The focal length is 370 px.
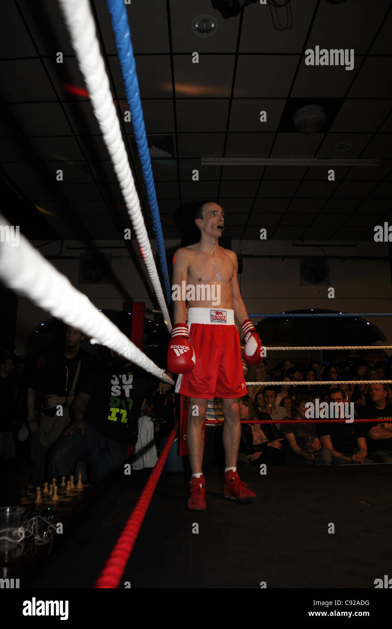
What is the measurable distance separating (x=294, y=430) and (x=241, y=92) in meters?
2.85

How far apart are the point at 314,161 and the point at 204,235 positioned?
288cm

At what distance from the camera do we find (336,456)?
256 cm

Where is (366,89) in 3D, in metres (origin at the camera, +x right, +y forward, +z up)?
(1.46, 3.17, 1.93)

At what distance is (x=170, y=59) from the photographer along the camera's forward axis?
9.54 ft

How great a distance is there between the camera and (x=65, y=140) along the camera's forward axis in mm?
3807

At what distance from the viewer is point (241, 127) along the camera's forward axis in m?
3.63

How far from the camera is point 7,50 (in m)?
2.84

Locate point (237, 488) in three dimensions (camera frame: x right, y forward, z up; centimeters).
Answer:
(17, 152, -71)

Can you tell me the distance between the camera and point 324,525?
1.29 metres

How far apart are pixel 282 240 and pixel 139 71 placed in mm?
3839

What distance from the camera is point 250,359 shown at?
178cm

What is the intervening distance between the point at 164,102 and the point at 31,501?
324 cm

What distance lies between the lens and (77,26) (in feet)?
1.33

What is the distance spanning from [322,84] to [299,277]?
3481mm

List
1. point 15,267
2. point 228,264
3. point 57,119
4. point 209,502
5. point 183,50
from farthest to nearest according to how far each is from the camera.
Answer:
point 57,119 → point 183,50 → point 228,264 → point 209,502 → point 15,267

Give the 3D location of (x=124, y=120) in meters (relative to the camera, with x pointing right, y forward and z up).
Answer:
(-0.69, 3.54, 1.86)

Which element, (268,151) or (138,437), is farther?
(268,151)

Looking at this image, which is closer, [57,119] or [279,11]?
[279,11]

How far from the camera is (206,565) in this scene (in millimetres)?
1009

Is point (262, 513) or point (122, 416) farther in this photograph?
point (122, 416)

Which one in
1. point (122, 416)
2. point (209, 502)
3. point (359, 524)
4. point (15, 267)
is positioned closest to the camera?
point (15, 267)

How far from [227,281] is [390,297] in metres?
5.44
